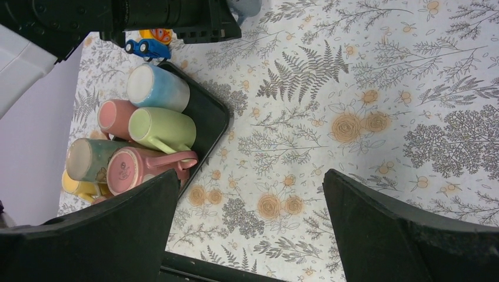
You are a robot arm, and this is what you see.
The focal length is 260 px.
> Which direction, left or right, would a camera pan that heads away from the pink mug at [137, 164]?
Right
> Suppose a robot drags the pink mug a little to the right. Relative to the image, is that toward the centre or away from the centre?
Toward the centre
